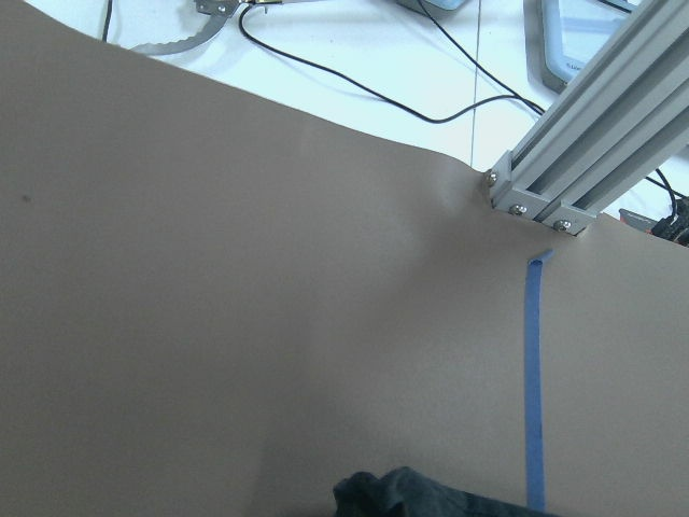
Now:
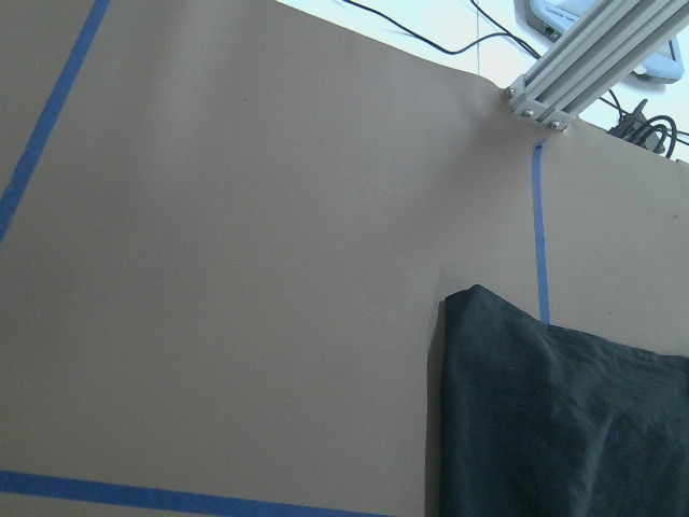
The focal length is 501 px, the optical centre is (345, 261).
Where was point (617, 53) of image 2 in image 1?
[656, 119]
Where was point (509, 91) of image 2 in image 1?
[490, 175]
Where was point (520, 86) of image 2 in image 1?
[504, 169]
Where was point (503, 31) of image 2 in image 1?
[510, 94]
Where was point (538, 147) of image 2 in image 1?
[537, 262]
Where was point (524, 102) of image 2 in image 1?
[510, 194]
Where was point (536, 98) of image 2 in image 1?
[529, 188]
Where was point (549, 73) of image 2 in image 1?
[544, 152]
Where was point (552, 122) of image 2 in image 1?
[560, 222]
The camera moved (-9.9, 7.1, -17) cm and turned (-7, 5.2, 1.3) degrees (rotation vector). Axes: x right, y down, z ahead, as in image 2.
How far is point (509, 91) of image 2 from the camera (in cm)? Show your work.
In image 1: (490, 175)
Lens distortion: small
Without the rotation = (490, 175) rotated by (7, -5.2, -1.3) degrees = (443, 110)
Shift in x = 443 - 509 = -66 px
Pixels from centre = 443 - 345 = 98 px
Depth = (focal length * move right - pixels from centre * move ahead) / shift = (501 * (-9.9) - 98 * (-17)) / (-66) = (-4959.9 - (-1666)) / (-66) = -3293.9 / (-66) = 49.9 cm
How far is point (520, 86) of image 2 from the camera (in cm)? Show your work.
In image 1: (504, 169)
Lens distortion: small
Without the rotation = (504, 169) rotated by (7, -5.2, -1.3) degrees = (456, 104)
Shift in x = 456 - 520 = -64 px
Pixels from centre = 456 - 345 = 111 px
Depth = (focal length * move right - pixels from centre * move ahead) / shift = (501 * (-9.9) - 111 * (-17)) / (-64) = (-4959.9 - (-1887)) / (-64) = -3072.9 / (-64) = 48.0 cm
